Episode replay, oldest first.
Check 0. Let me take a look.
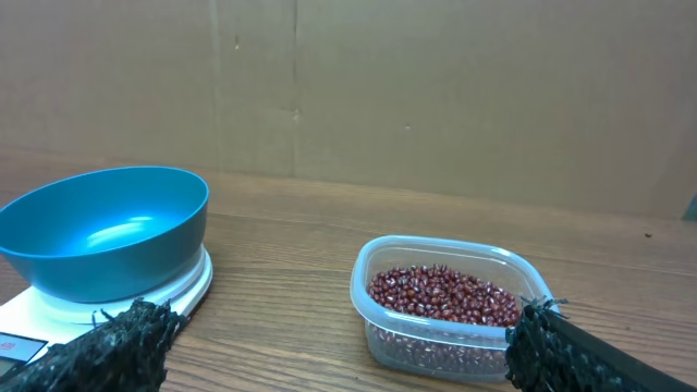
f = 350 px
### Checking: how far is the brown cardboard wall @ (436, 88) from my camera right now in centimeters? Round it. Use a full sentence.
From where the picture was taken, the brown cardboard wall @ (436, 88) is about 56 centimeters away.

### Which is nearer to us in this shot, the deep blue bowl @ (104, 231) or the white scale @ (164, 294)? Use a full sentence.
The nearer to the camera, of the deep blue bowl @ (104, 231) and the white scale @ (164, 294), is the white scale.

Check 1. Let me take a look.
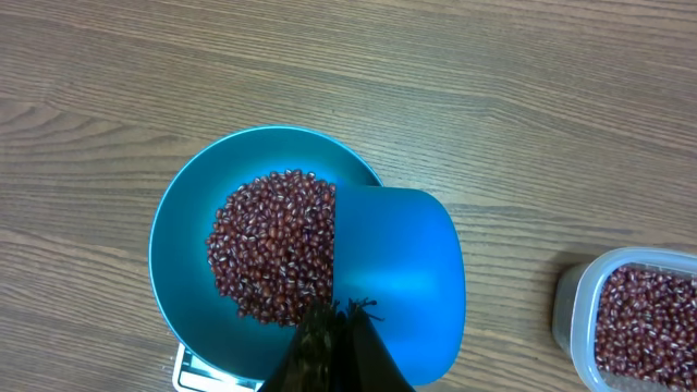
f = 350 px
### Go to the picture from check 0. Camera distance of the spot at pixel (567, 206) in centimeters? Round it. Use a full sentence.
The estimated depth of the spot at pixel (567, 206) from the camera is 60 centimeters.

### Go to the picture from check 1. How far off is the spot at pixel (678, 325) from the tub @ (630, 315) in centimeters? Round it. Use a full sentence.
As the crow flies, the tub @ (630, 315) to the spot at pixel (678, 325) is 4 centimeters.

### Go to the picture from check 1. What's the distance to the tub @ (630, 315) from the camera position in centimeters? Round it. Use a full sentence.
Along the camera's viewing axis, the tub @ (630, 315) is 30 centimeters out.

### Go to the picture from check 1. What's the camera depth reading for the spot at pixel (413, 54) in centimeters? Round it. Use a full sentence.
Along the camera's viewing axis, the spot at pixel (413, 54) is 35 centimeters out.

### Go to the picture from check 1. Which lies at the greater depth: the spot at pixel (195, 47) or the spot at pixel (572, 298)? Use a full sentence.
Comparing the spot at pixel (195, 47) with the spot at pixel (572, 298), the object at greater depth is the spot at pixel (195, 47).

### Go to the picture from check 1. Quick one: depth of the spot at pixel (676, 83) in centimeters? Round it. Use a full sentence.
Relative to the camera, the spot at pixel (676, 83) sits at a depth of 35 centimeters.

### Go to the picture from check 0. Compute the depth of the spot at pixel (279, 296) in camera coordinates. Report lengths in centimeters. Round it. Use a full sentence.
Judging by eye, the spot at pixel (279, 296) is 37 centimeters from the camera.

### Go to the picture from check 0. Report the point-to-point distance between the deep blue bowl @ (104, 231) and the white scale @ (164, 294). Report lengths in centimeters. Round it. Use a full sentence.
The distance of the deep blue bowl @ (104, 231) from the white scale @ (164, 294) is about 13 centimeters.

